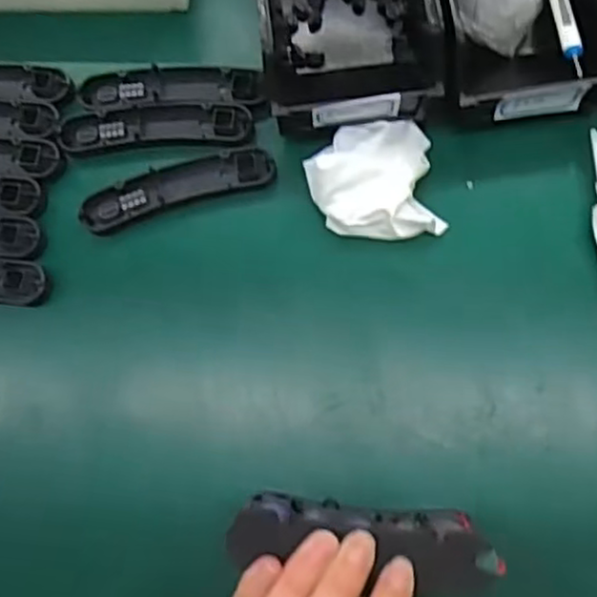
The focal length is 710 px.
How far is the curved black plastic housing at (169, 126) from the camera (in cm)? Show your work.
Edges: (60, 133), (254, 122)
Physical span ≈ 12.4 cm
Span in the image = sqrt((254 - 60)^2 + (133 - 122)^2) = 194 px
Depth = focal length * physical span / span in the image = 710 * 12.4 / 194 = 45.4 cm
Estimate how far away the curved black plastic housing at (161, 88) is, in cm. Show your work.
Edges: (79, 88), (263, 89)
Physical span ≈ 12.1 cm
Span in the image = sqrt((263 - 79)^2 + (89 - 88)^2) = 184 px
Depth = focal length * physical span / span in the image = 710 * 12.1 / 184 = 46.7 cm
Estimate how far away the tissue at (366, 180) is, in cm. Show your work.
Edges: (302, 165), (430, 165)
Physical span ≈ 7.7 cm
Span in the image = 430 - 302 = 128 px
Depth = focal length * physical span / span in the image = 710 * 7.7 / 128 = 42.7 cm
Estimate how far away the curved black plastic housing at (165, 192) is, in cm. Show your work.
Edges: (79, 217), (274, 158)
Physical span ≈ 12.5 cm
Span in the image = sqrt((274 - 79)^2 + (217 - 158)^2) = 204 px
Depth = focal length * physical span / span in the image = 710 * 12.5 / 204 = 43.5 cm
